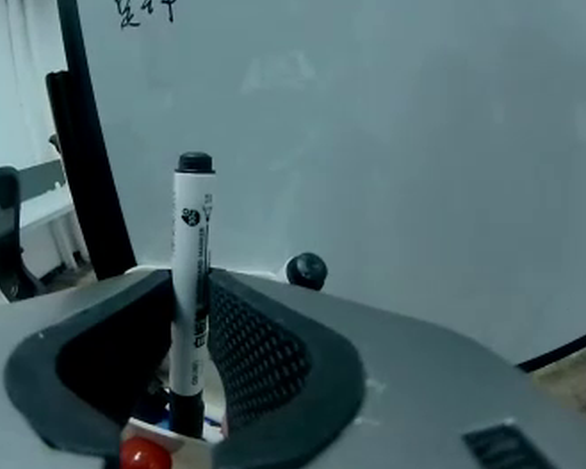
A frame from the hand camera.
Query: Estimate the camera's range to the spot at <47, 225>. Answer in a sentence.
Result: Looking through the camera, the spot at <47, 225> is about 173.3 cm away.
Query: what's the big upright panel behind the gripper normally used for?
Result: It's used for writing and drawing notes that can be wiped off.
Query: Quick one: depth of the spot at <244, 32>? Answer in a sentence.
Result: Along the camera's viewing axis, the spot at <244, 32> is 11.8 cm out.
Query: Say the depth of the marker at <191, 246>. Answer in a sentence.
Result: From the look of it, the marker at <191, 246> is 10.5 cm from the camera.
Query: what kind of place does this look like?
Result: An office or classroom
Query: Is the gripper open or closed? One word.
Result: Closed
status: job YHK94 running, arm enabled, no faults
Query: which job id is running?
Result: Job YHK94
